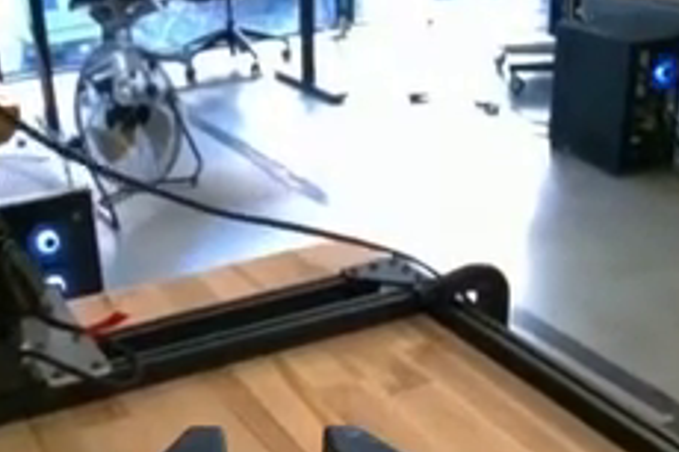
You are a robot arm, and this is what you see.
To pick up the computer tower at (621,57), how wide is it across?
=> 0.42 m.
